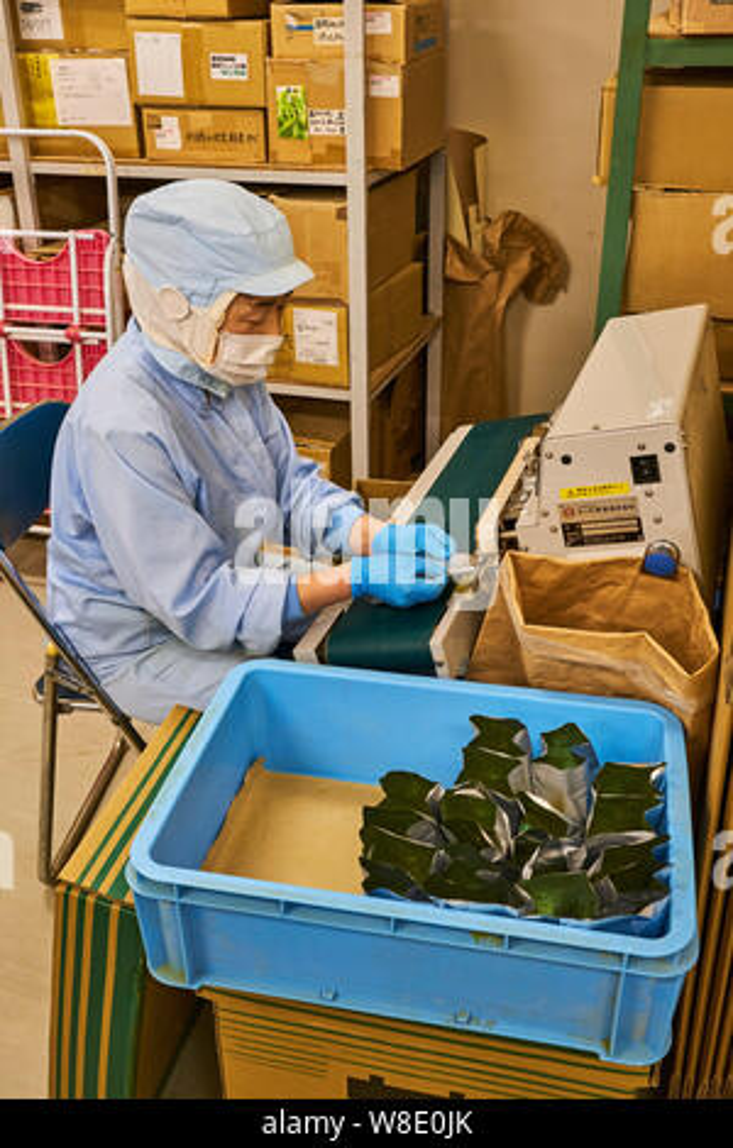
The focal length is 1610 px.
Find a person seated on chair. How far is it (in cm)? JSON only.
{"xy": [206, 470], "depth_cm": 267.9}
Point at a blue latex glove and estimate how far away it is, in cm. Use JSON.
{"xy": [399, 577], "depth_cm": 240.2}
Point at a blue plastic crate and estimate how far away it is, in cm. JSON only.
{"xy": [387, 929], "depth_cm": 184.0}
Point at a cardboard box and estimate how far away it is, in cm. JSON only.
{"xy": [392, 1058], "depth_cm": 201.1}
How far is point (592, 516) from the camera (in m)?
2.25
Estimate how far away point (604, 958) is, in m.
1.79
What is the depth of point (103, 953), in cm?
211.4
